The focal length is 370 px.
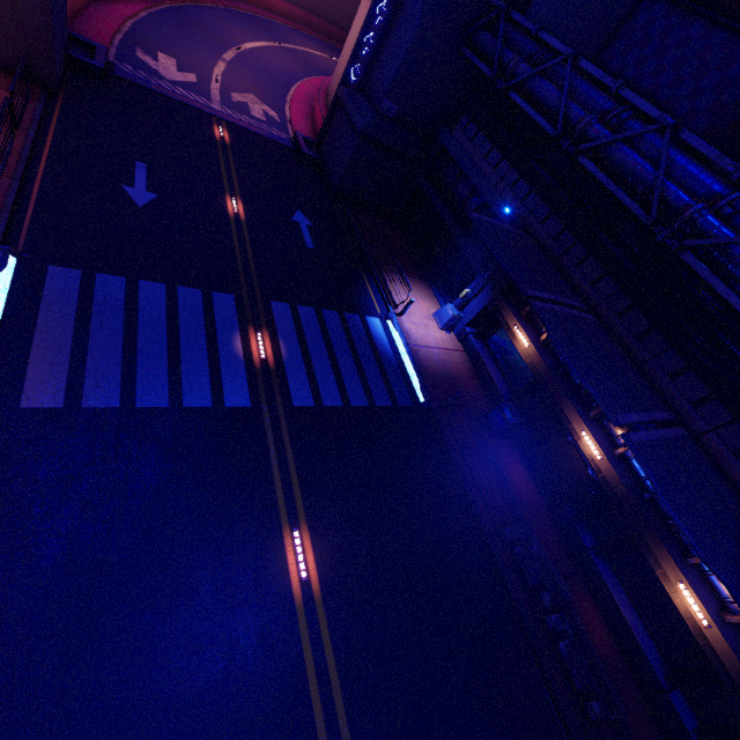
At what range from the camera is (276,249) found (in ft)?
52.2

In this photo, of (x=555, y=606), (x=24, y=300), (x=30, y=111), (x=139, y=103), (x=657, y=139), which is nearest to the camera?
(x=24, y=300)

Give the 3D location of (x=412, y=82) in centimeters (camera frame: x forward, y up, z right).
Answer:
(1842, 1431, 210)

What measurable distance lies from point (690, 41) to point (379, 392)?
709 inches

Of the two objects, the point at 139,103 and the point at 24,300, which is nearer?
the point at 24,300

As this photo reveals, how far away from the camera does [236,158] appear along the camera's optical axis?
18609mm

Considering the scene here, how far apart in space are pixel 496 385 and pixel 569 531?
6300mm

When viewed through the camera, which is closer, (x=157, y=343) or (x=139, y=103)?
(x=157, y=343)

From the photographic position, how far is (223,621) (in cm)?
761

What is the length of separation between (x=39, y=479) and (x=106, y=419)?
170 cm

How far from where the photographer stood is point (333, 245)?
18.4 meters

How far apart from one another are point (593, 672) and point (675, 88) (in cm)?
2054

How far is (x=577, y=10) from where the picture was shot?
16375 mm

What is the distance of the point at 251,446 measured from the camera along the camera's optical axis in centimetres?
1011

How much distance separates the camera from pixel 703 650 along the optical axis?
11.0 metres

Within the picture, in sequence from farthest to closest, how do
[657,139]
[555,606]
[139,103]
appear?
[139,103] > [657,139] > [555,606]

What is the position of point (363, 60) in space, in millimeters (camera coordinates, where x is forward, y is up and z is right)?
(20125, 16823, -346)

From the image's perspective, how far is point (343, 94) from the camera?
66.9ft

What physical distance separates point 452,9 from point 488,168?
684 centimetres

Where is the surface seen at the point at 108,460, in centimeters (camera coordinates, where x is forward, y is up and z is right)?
(825, -202, -584)

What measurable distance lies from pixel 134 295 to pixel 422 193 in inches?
670

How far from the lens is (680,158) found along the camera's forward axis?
1130cm

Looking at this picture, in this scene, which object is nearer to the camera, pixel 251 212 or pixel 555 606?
pixel 555 606
